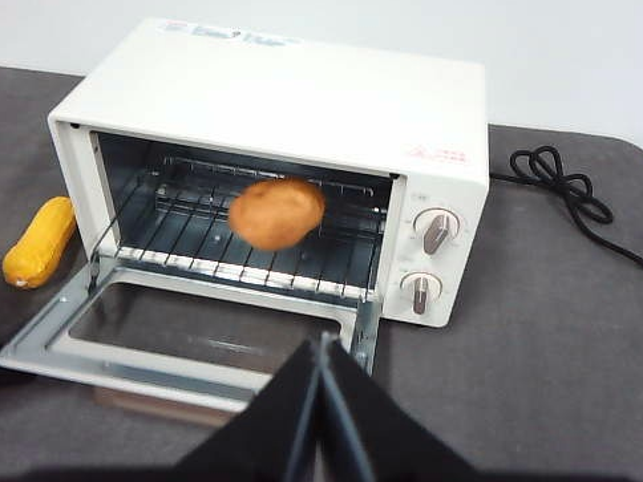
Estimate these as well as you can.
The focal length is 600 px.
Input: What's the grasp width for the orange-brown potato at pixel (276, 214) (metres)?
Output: 0.086 m
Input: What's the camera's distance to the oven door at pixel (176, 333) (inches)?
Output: 22.7 in
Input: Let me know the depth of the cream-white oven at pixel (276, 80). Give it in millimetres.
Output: 549 mm
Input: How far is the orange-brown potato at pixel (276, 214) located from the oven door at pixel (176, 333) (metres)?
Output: 0.164 m
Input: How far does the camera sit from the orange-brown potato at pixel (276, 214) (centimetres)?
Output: 51.8 cm
